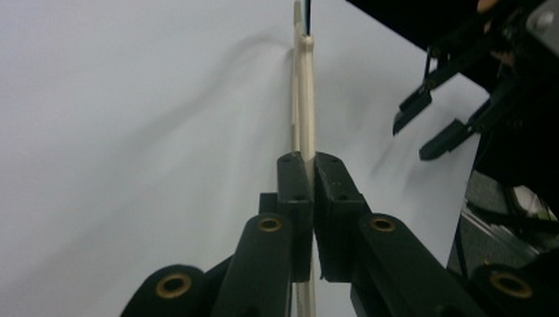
Of point (51, 233) and point (392, 224), which sits deeper in the scene? Answer in a sentence.
Answer:
Out of point (51, 233) and point (392, 224), the one further from the camera is point (51, 233).
Tell me how far into the scene point (56, 110) sits, measured from the camera. Answer in a sentence.
Answer:
The range from the camera to point (56, 110) is 213 millimetres.
How far is point (411, 221) from where the picture was taken? Answer in a sentence.
Answer:
Point (411, 221) has a depth from the camera of 258 millimetres.
Check whether the distance from the camera to point (316, 37) exceeds 900 millimetres.
Answer:
no
So how far is point (51, 233) from point (106, 295)? Answer in a sentence.
Answer:
Measured in 3D, the distance from point (51, 233) to point (106, 295) is 49 millimetres.
